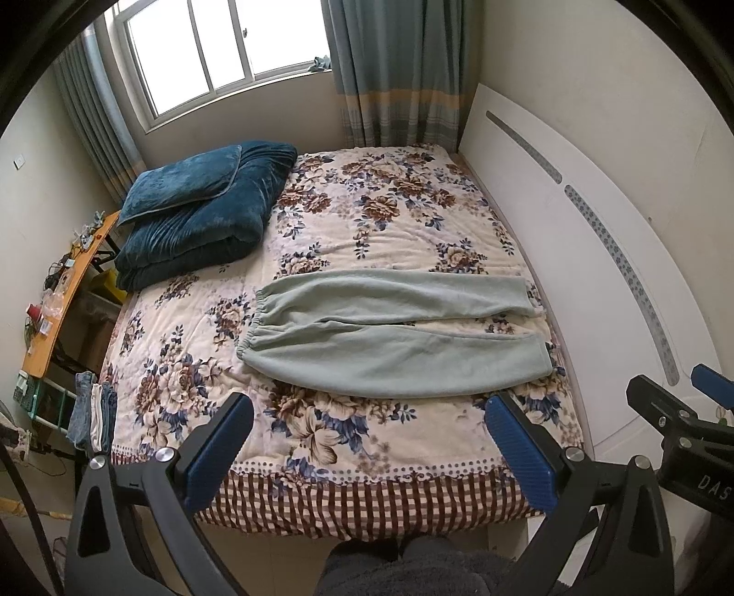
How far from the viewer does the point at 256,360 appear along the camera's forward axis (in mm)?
759

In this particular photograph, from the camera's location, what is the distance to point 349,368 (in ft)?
2.467

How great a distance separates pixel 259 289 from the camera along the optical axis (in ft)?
3.054

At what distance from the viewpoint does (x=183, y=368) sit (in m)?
0.765

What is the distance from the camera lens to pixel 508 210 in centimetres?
110.9

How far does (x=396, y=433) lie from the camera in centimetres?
66.7

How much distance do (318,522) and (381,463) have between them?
0.217 metres

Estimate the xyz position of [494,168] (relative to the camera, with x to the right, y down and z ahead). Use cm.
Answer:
(60.9, -71.2, 117.3)

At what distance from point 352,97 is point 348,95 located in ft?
0.094

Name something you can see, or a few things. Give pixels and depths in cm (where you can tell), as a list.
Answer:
- white headboard (597,275): 65.2 cm
- pillow (182,180): 95.2 cm
- wooden desk (79,267)

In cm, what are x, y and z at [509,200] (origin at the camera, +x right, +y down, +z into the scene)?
(61.9, -49.9, 108.4)

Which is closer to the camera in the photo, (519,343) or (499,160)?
(519,343)

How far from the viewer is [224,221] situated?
0.908 m

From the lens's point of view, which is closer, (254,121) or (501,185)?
(501,185)

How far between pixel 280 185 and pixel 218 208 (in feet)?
1.332

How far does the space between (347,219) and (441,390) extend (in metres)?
0.756

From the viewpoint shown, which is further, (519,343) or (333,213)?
(333,213)

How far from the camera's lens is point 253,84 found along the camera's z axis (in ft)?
4.020
